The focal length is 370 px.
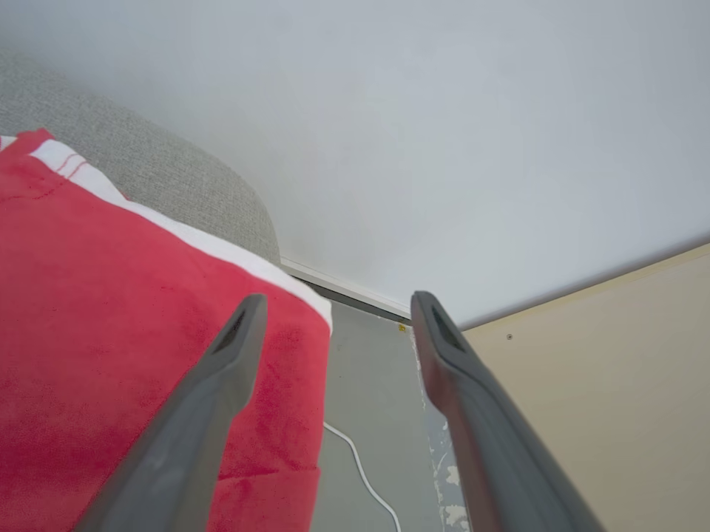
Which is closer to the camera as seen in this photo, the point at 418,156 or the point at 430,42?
the point at 430,42

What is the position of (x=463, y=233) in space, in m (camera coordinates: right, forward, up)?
(0.204, 0.691, 0.061)

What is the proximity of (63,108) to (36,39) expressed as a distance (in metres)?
0.185

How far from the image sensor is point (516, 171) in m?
0.584

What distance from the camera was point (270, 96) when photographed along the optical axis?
1.413ft

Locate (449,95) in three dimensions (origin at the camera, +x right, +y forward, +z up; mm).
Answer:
(121, 468, 220)

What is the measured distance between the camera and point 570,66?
0.449 m

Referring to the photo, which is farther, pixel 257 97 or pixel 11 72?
pixel 257 97

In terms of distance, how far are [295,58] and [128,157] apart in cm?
22.4

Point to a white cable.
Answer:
(357, 458)

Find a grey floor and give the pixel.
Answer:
(379,413)

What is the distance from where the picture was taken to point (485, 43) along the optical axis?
413 mm

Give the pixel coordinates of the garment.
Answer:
(25, 310)

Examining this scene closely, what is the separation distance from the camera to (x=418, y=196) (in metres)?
0.630

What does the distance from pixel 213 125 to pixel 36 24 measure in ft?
0.614

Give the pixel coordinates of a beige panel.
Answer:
(654, 369)

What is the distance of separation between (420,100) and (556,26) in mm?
167

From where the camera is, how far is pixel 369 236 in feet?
2.261

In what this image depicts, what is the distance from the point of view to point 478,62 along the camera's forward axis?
1.421 ft

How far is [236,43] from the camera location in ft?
1.213

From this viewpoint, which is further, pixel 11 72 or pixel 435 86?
pixel 435 86
